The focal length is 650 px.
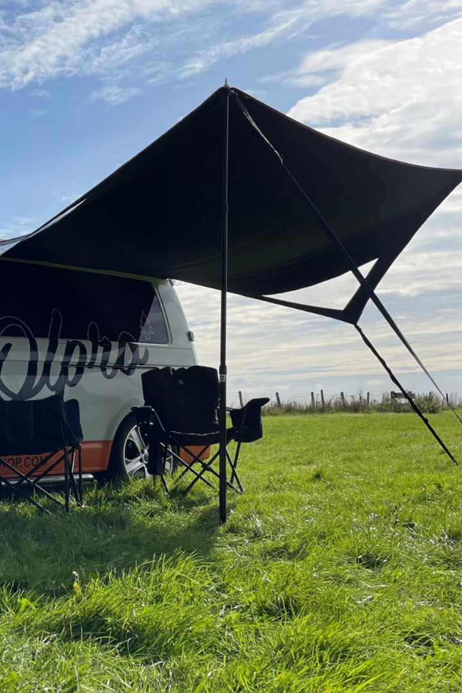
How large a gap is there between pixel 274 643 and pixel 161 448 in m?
3.00

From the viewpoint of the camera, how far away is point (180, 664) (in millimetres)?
2078

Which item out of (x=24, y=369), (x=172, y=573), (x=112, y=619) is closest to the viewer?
(x=112, y=619)

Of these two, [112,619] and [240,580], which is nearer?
[112,619]

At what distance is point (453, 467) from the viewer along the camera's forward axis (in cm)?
623

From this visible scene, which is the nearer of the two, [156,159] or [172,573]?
[172,573]

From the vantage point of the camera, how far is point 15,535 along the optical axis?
3715 mm

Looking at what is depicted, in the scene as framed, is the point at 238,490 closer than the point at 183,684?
No

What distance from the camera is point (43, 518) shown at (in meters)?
4.15

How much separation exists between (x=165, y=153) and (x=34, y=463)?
256 centimetres

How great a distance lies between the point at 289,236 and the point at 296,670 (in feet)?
12.8

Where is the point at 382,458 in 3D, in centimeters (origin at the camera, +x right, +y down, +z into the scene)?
(178, 132, 769)

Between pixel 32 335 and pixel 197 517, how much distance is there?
196cm

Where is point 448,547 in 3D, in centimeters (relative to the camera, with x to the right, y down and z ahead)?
(114, 105, 341)

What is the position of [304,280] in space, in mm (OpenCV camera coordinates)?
(716, -641, 6363)

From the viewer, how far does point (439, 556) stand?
331 cm

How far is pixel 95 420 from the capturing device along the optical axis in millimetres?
5367

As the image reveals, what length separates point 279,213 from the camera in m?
5.02

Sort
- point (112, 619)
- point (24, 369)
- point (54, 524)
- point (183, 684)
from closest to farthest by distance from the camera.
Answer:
point (183, 684) → point (112, 619) → point (54, 524) → point (24, 369)

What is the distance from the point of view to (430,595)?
2785mm

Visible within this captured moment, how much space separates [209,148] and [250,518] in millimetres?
2371

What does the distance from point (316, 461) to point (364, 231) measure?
3.37 m

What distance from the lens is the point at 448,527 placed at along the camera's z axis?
3.72 m
